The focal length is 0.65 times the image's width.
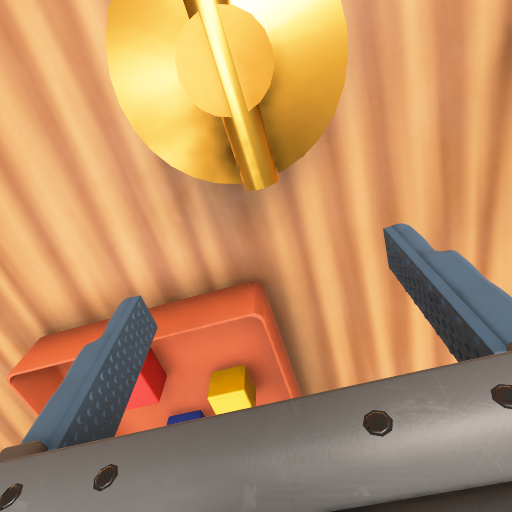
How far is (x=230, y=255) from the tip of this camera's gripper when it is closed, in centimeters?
12.9

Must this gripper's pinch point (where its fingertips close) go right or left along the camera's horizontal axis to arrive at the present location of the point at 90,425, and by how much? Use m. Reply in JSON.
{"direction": "left", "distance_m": 0.053}

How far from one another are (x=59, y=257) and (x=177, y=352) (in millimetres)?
133

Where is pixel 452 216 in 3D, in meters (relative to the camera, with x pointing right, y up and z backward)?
(0.153, 0.031, -0.264)

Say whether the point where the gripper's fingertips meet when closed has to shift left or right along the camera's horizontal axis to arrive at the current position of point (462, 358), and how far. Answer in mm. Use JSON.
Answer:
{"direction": "right", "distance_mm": 55}

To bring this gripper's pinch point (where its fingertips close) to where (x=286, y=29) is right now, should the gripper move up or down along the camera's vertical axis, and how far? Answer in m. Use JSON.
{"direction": "up", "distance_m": 0.097}

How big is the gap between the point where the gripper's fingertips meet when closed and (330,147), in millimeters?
134

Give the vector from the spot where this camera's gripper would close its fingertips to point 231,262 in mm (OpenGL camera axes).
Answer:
(-23, 6, -129)

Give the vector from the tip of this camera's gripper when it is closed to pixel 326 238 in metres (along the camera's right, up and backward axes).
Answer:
(0.054, 0.025, -0.119)

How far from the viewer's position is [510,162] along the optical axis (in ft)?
0.81

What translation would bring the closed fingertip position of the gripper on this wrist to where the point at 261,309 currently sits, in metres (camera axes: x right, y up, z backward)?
(0.001, -0.029, -0.100)

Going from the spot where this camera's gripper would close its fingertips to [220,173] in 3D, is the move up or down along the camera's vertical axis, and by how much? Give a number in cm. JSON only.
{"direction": "up", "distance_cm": 4.9}

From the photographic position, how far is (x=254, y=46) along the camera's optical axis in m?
0.12

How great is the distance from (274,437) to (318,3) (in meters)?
0.14

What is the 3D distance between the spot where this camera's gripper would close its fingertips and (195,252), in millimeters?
136

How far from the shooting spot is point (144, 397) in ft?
0.99

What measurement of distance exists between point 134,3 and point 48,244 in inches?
8.33

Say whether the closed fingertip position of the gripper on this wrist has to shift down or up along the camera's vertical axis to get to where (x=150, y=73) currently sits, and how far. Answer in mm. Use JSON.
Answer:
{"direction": "up", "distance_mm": 84}

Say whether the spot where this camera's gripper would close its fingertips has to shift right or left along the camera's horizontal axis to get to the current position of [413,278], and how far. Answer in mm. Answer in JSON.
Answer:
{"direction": "right", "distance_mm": 52}

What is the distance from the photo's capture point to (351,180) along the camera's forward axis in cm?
25.2
